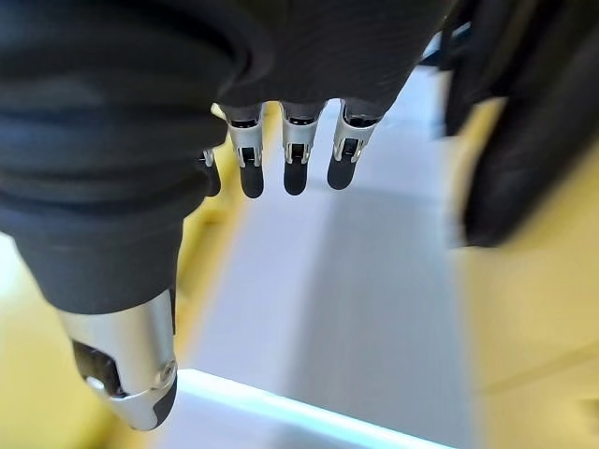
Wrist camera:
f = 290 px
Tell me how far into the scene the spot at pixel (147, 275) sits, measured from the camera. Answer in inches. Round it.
It's 3 inches away.
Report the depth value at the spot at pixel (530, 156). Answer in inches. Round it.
That's 9 inches.
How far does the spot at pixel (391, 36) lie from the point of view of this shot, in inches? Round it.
Roughly 3 inches.
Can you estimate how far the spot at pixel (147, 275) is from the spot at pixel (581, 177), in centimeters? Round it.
Roughly 29 centimeters in a straight line.
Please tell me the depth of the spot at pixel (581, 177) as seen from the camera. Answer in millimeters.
That's 215 millimeters.
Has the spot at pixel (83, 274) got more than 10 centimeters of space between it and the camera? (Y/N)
N
